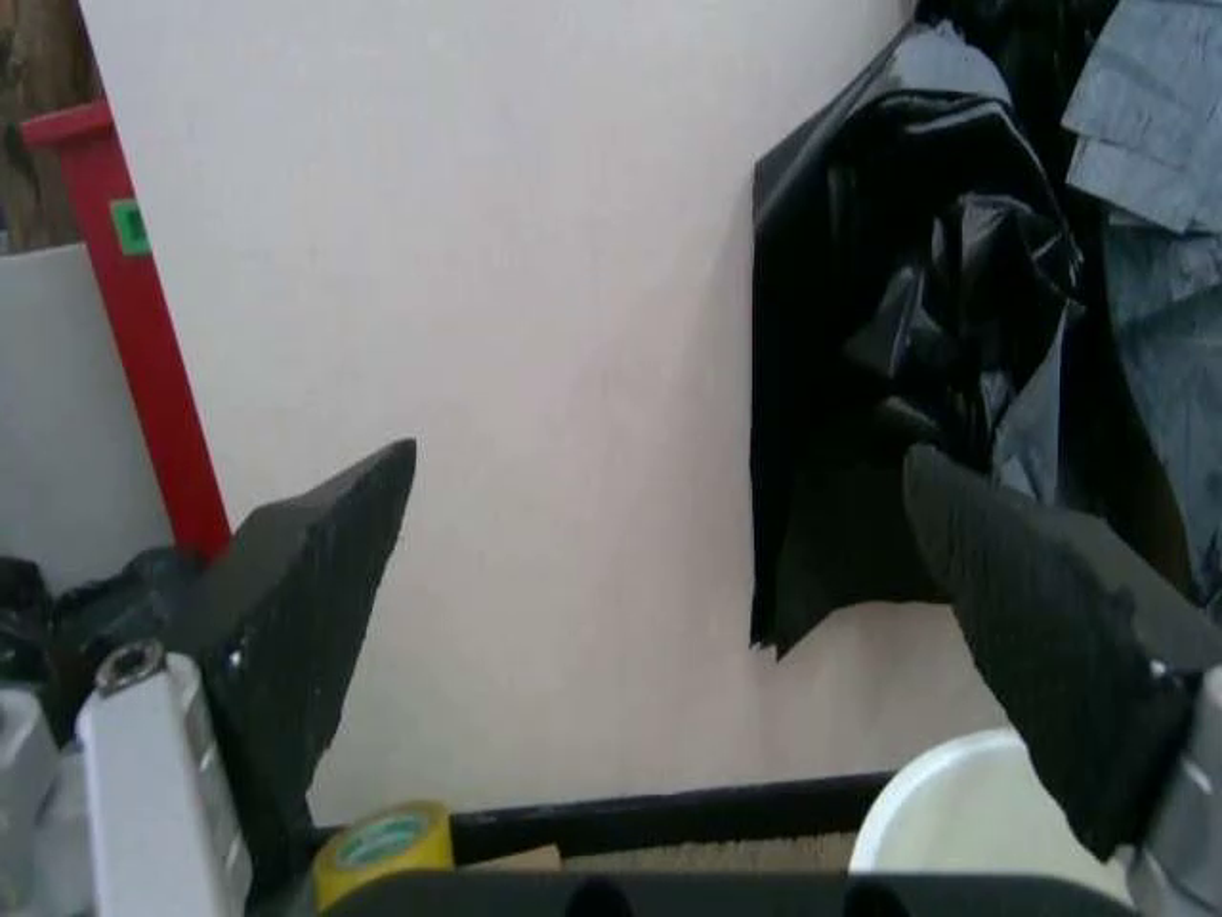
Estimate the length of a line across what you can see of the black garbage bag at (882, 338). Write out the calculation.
True size ≈ 18.5 cm
Edges: (754, 337), (1064, 341)
Size in the image = √((1064 - 754)² + (341 - 337)²) = 310 px
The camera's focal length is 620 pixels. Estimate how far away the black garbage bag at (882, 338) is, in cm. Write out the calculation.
Distance from the camera = focal length · true size / size in the image = 620 · 18.5 / 310 = 37.0 cm
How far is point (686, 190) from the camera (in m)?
0.461
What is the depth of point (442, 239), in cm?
47.0
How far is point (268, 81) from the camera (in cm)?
43.5
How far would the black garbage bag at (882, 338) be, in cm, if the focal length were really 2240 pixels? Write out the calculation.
Distance from the camera = focal length · true size / size in the image = 2240 · 18.5 / 310 = 133.7 cm
